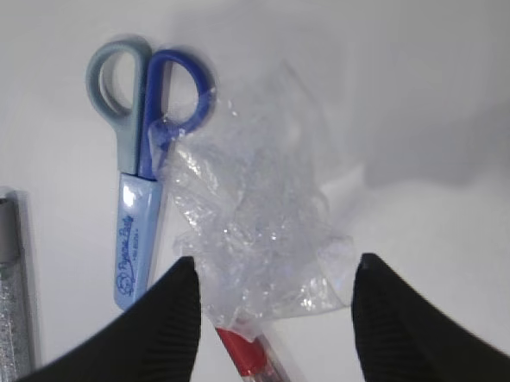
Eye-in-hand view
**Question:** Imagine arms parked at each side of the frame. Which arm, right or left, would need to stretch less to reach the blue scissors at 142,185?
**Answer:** Left

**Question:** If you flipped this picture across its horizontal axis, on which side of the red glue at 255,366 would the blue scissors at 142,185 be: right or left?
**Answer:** Left

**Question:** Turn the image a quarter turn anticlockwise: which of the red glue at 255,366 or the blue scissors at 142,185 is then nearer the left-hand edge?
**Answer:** The blue scissors

